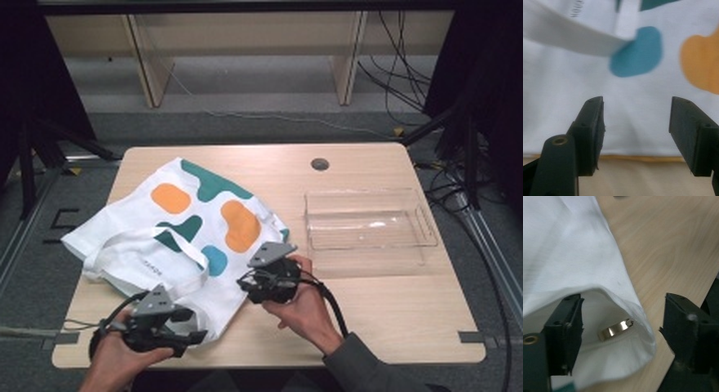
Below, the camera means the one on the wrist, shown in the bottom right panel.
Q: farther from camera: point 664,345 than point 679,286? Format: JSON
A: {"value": false}
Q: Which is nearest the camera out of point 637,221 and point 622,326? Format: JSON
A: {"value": "point 622,326"}
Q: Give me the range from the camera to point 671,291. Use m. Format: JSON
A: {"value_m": 0.196}
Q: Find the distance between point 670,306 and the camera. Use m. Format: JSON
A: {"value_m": 0.093}
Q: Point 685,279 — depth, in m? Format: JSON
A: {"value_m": 0.208}
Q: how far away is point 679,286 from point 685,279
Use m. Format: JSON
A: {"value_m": 0.014}
